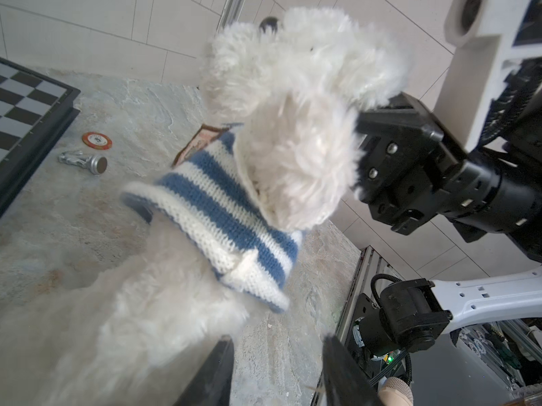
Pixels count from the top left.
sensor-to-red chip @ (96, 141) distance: 0.40m
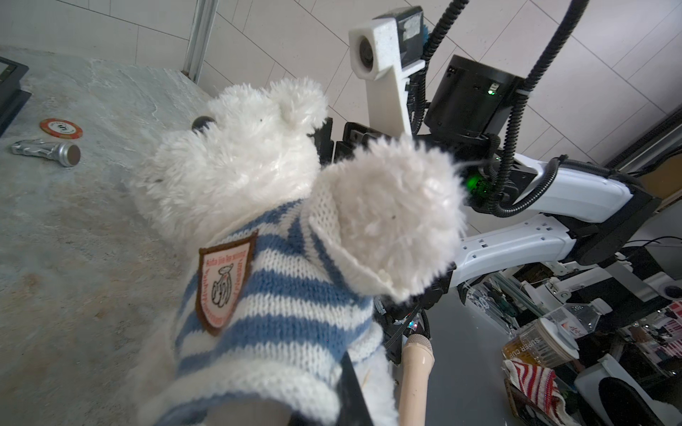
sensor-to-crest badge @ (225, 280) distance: 0.09m
